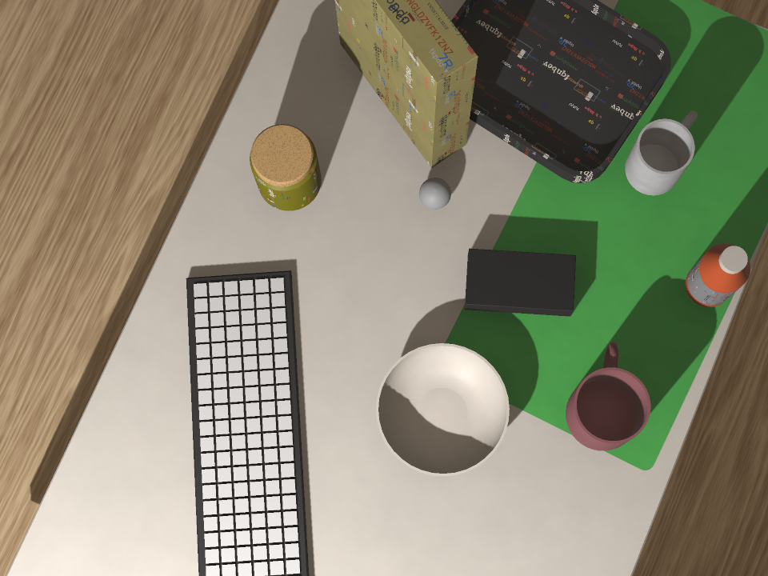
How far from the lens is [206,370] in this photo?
1.76m

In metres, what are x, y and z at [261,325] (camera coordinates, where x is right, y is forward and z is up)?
(-0.150, 1.776, -0.046)

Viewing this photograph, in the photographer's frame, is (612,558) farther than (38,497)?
No

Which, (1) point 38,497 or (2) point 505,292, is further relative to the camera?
(1) point 38,497

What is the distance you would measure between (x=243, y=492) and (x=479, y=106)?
566mm

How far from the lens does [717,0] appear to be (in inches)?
106.11

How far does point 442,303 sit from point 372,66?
30.4cm

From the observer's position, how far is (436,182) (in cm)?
178.8

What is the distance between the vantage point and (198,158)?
2.65 meters

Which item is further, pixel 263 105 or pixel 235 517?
pixel 263 105

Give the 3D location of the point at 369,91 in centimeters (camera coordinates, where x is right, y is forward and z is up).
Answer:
(-1.9, 185.2, 25.1)

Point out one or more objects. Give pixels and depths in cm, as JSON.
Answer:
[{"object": "keyboard", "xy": [246, 426], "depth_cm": 175.4}, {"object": "tray", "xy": [561, 78], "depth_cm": 184.8}]

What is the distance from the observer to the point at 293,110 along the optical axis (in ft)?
6.06

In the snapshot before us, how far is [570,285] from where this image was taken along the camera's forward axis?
5.774 feet

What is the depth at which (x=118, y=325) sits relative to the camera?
258.9 centimetres

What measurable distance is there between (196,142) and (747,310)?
1.04m

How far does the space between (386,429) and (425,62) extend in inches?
18.09

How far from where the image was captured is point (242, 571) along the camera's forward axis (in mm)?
1717
